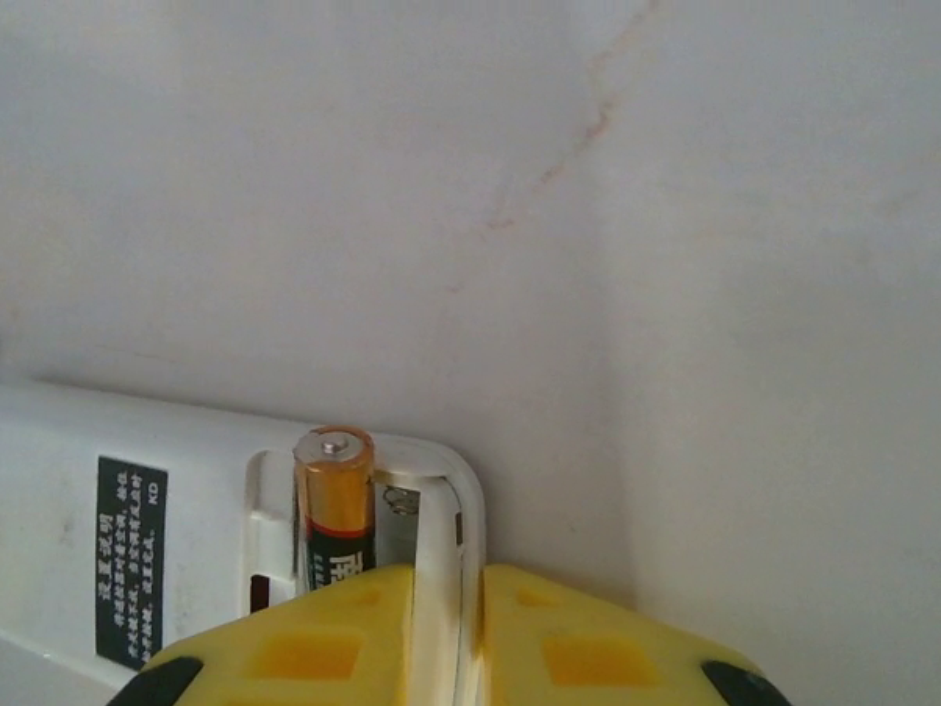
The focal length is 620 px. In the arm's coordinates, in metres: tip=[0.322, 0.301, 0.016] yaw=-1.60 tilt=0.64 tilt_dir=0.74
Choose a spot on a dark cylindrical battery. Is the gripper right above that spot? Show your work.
Dark cylindrical battery: pixel (335, 456)
Where the gripper would land: (449, 594)
Offset right in the picture: about -0.007 m
Offset up in the picture: about 0.023 m
Picture right, in the arm's axes = (cos(yaw), sin(yaw)) = (cos(-1.60), sin(-1.60)) = (-0.029, -1.000)
Picture up, in the arm's axes = (-sin(yaw), cos(yaw)) = (1.000, -0.029)
Move = offset right * picture right + offset up * picture up = -0.007 * (-0.029, -1.000) + 0.023 * (1.000, -0.029) = (0.023, 0.006) m
Goal = tip + move = (0.322, 0.301) + (0.023, 0.006) = (0.345, 0.307) m
Distance to move = sqrt(0.023^2 + 0.006^2) = 0.024 m
Lined up (within 0.02 m)? 0.024 >= 0.02, so no
